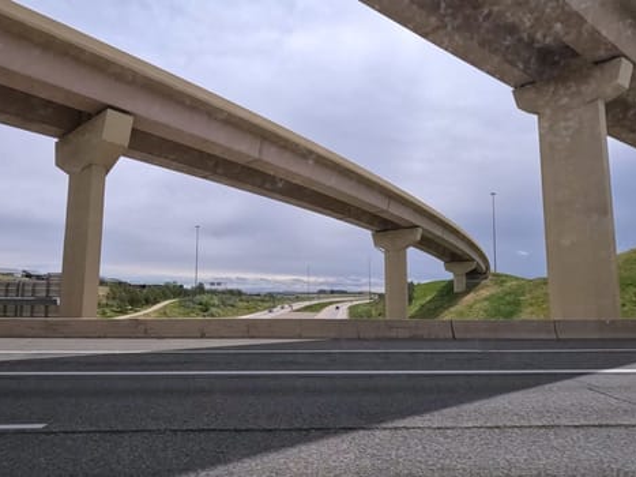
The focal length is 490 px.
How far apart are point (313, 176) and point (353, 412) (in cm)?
1942

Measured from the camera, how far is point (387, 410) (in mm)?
4972

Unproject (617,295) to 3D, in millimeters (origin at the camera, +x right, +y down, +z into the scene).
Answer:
(9208, 1748, 15810)

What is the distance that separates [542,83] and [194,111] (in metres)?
12.3

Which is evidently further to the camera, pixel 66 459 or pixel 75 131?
pixel 75 131

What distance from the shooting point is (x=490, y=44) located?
15.5 meters

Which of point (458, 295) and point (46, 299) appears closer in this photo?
point (46, 299)

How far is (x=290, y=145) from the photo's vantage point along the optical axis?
70.0 feet

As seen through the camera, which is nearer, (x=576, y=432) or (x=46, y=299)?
(x=576, y=432)

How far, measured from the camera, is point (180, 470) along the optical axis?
10.4 ft

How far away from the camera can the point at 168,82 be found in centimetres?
1583

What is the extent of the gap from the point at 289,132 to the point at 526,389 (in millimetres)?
16371

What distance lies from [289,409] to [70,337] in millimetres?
9957

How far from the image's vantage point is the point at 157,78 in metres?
15.6

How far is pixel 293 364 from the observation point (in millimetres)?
8218

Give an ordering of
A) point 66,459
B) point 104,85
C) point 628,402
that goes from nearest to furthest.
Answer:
point 66,459 → point 628,402 → point 104,85

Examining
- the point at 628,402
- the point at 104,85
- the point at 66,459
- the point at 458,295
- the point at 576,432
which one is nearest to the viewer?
the point at 66,459

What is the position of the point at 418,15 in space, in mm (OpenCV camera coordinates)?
(2648, -5917, 13178)

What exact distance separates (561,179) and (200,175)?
571 inches

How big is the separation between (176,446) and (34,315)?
26664 mm

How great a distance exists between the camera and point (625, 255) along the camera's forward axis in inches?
1896

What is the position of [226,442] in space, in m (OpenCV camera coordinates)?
(-0.73, 1.62, 3.83)

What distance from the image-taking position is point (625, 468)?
3.47 metres
